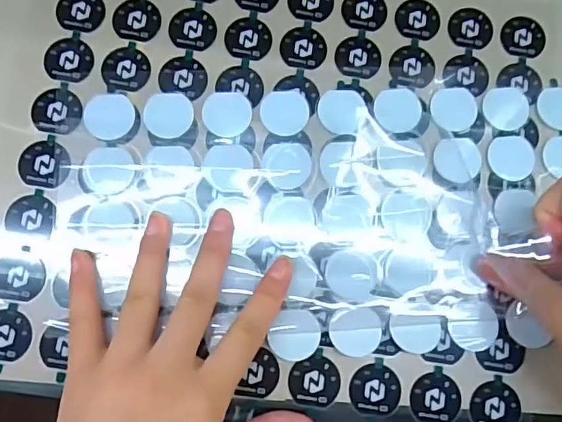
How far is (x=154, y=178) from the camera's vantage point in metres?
0.252

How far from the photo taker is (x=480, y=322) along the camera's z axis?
0.806ft

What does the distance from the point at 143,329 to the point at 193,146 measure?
0.092 meters

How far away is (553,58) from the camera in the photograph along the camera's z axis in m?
0.600

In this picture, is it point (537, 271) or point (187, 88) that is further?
point (187, 88)

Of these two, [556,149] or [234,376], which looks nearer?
[234,376]

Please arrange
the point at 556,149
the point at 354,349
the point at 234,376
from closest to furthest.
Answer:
the point at 234,376 < the point at 354,349 < the point at 556,149

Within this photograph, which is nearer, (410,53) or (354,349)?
(354,349)

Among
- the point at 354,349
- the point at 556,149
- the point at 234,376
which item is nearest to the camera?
the point at 234,376

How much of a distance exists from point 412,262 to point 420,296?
0.056 ft

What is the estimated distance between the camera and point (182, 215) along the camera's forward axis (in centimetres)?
25.1

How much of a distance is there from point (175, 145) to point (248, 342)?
10.3 centimetres

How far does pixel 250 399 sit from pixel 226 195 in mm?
97

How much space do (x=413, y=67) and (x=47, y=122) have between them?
189 millimetres

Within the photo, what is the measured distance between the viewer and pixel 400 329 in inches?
9.58

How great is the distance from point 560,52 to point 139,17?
1.728 ft

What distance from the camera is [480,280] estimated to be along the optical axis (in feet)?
0.823

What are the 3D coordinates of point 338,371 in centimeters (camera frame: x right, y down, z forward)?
(2.7, 7.6, 24.1)

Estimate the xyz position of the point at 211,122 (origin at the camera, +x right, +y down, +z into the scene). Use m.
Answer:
(-0.035, -0.045, 0.258)

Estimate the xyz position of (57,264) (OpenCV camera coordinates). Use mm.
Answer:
(-106, 25, 244)

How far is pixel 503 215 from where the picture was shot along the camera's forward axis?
256mm

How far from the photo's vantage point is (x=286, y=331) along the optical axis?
0.795ft

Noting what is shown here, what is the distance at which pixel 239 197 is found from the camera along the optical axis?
0.832 ft
